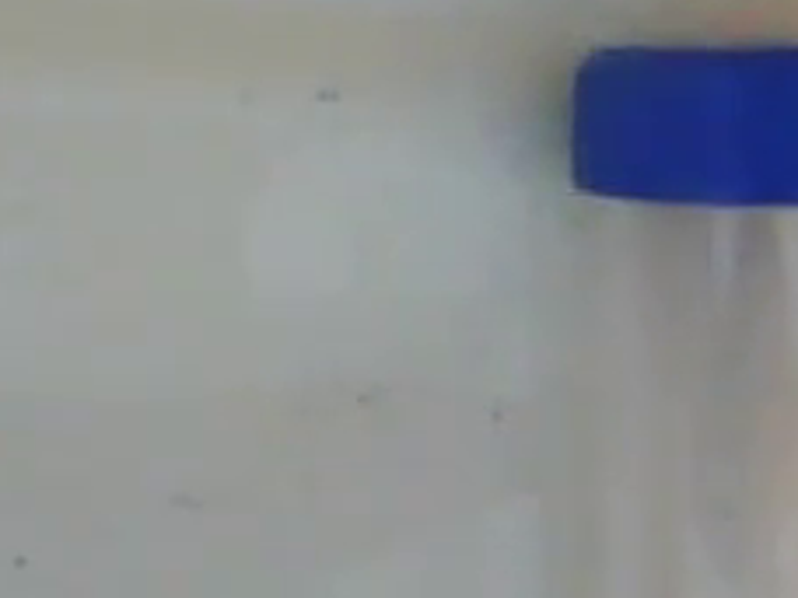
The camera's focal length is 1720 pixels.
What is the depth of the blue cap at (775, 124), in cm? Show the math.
Actual size ≈ 1.3 cm
Edge pixels: (775, 47), (775, 204)
Size in the image = 204 - 47 = 157 px
Distance from the camera = focal length × actual size / size in the image = 1720 × 1.3 / 157 = 14.2 cm
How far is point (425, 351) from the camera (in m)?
0.176
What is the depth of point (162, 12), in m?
0.170
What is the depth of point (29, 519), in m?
0.177
